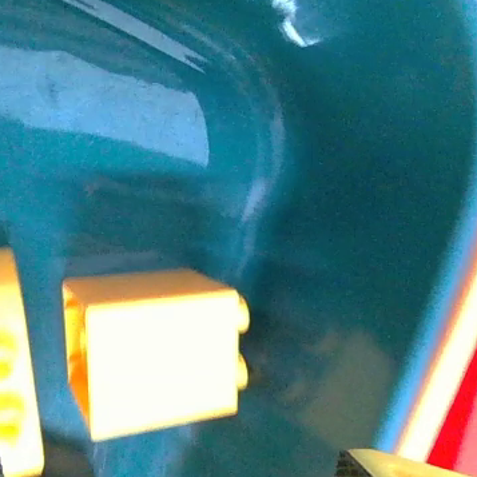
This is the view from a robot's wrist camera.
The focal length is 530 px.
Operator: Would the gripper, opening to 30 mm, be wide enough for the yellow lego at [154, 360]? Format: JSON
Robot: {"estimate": false}
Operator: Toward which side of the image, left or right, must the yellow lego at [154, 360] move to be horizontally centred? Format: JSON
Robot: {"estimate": "right"}
